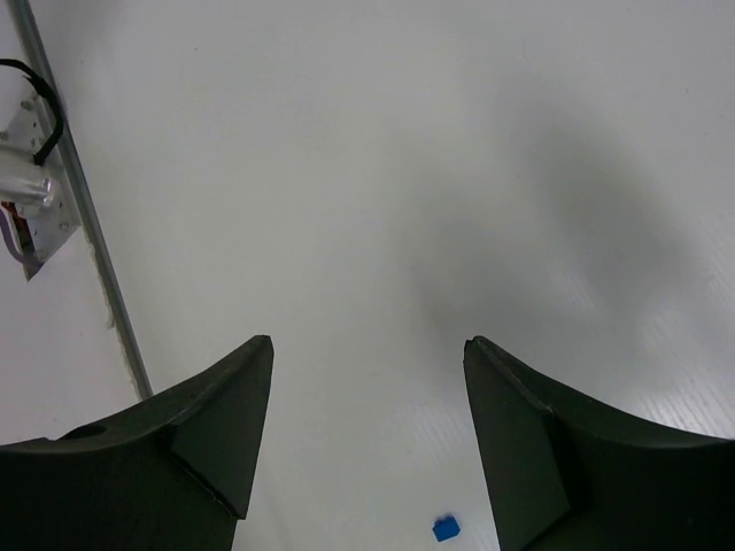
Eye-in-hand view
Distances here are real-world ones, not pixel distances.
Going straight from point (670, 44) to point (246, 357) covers 28.7 cm.
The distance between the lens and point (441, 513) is 31.1 cm.
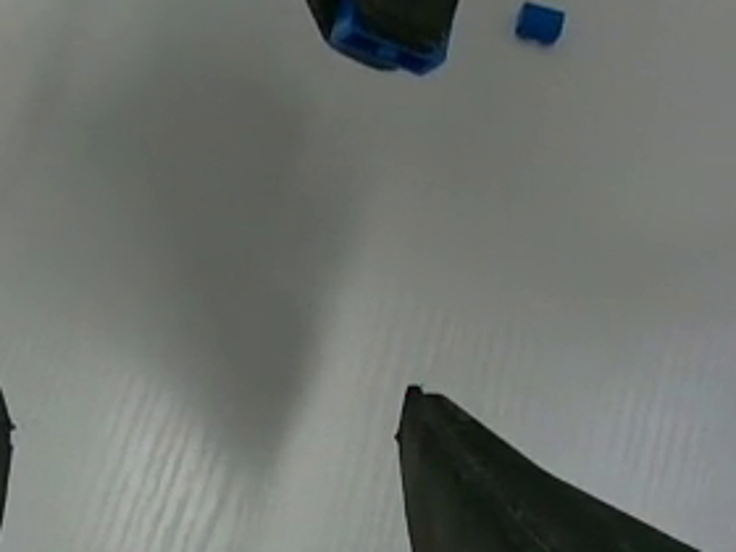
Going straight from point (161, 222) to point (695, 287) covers 18.6 cm.
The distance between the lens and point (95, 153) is 34.7 cm.
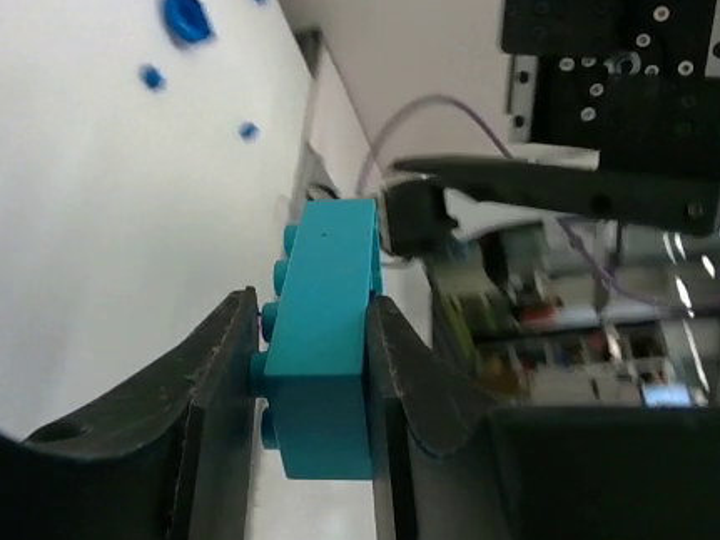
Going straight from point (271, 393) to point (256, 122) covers 55.9 cm.
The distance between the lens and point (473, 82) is 93.3 cm.
